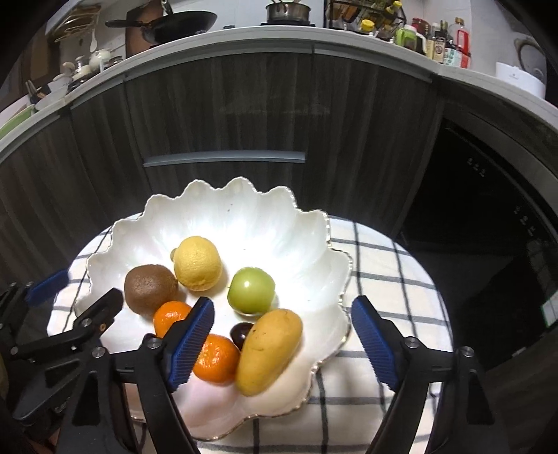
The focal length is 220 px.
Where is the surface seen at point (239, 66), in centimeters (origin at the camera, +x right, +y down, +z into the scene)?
(-11.3, -46.5, 42.9)

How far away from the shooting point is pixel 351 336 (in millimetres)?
203

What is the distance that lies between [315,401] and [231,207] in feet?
0.831

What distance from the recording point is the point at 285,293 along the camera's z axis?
0.231 meters

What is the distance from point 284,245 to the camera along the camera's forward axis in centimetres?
25.5

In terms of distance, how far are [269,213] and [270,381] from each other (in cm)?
19.1

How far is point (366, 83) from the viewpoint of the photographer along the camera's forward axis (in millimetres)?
438

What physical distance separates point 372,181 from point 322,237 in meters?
0.558

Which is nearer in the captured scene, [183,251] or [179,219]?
[183,251]

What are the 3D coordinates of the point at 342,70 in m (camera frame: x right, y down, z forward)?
(0.160, -0.448, 0.421)

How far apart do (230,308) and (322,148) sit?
0.549m

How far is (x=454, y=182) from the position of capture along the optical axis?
1.401ft

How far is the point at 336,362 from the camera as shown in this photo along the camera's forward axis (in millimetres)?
185

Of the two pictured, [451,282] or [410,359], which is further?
[451,282]

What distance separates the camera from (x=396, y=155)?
0.587 meters

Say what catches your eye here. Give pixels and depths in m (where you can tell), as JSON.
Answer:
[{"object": "white scalloped bowl", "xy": [167, 216], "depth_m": 0.263}, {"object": "black appliance", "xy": [495, 216]}, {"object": "yellow mango", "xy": [268, 350], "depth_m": 0.138}, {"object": "checked cloth", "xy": [391, 272], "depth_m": 0.259}]

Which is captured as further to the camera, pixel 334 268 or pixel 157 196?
pixel 157 196

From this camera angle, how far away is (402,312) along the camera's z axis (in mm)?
219
